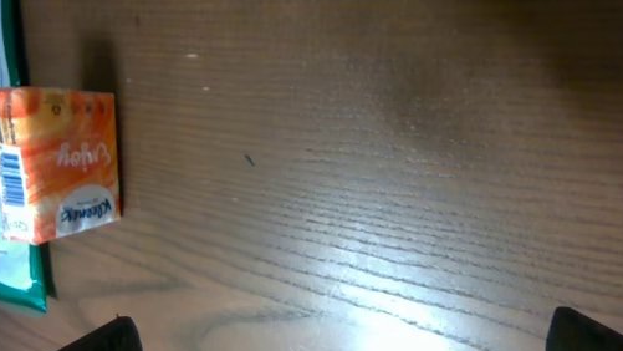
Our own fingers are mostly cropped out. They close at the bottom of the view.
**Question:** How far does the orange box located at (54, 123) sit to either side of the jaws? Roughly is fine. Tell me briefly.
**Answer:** Roughly 137 millimeters to the left for the orange box.

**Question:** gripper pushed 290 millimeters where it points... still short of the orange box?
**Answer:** no

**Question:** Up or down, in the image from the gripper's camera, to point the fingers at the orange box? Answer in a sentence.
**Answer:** Go up.

